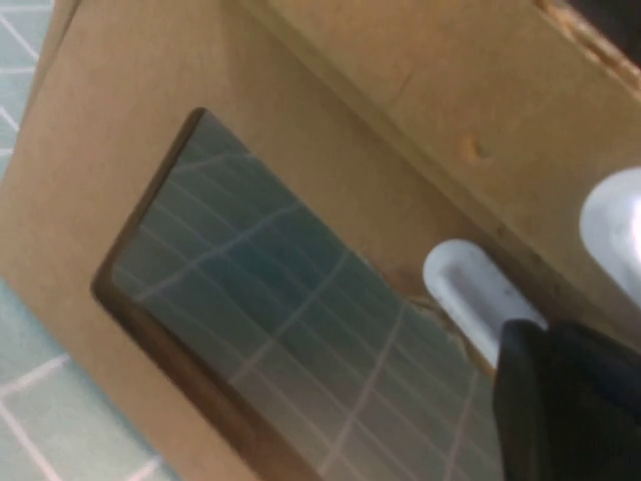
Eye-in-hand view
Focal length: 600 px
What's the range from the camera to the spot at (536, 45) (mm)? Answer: Around 106 mm.
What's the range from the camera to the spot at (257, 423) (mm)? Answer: Around 195 mm.
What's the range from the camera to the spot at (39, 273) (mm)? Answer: Around 204 mm.
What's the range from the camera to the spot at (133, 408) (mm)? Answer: Around 201 mm.
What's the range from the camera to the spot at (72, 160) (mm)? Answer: Around 181 mm.
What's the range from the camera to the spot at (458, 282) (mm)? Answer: Around 130 mm.
